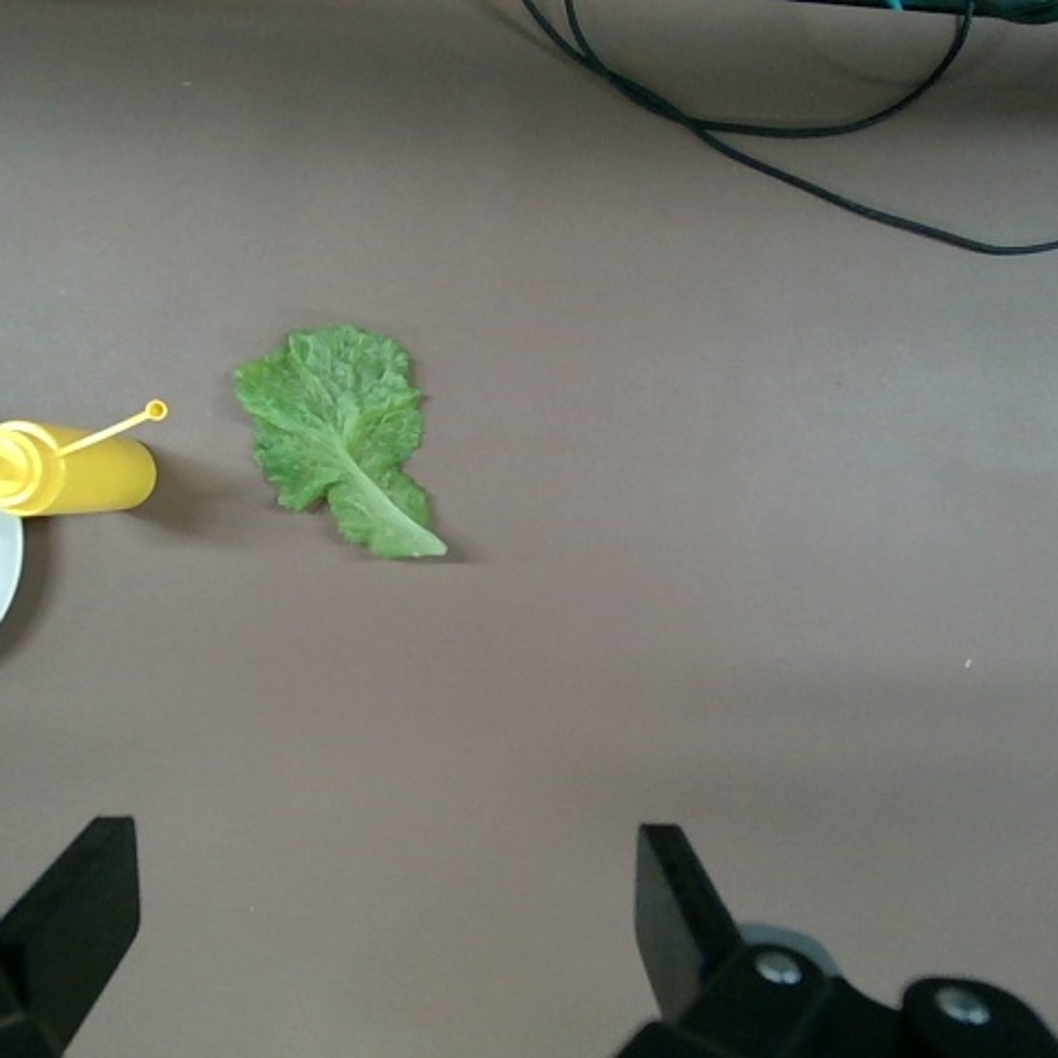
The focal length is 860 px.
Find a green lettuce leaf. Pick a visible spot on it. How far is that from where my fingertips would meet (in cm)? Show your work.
Where the fingertips would meet: pixel (394, 842), depth ≈ 16.4 cm
Green lettuce leaf: pixel (329, 402), depth ≈ 54.4 cm
Ahead = object depth − fingertip depth = 54.4 − 16.4 = 38.0 cm
Right of the fingertips ≈ -6.6 cm
Down from the fingertips ≈ -14.3 cm
Distance = √(ahead² + right² + down²) = √(38.0² + (-6.6)² + (-14.3)²) = 41.1 cm
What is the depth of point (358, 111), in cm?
54.9
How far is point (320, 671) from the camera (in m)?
0.57
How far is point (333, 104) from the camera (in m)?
0.55
